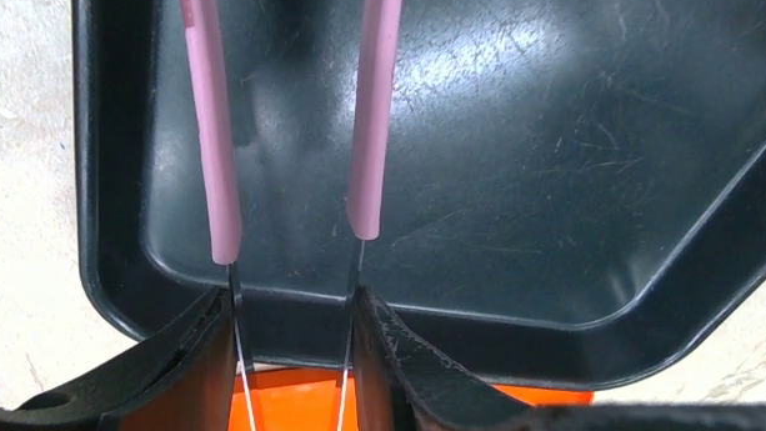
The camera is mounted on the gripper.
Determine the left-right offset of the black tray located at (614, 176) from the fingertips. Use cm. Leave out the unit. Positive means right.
+11.3
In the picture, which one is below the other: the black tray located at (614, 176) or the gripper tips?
the gripper tips
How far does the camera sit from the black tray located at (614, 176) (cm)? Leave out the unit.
19.3
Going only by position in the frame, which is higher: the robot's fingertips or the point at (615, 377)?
the robot's fingertips
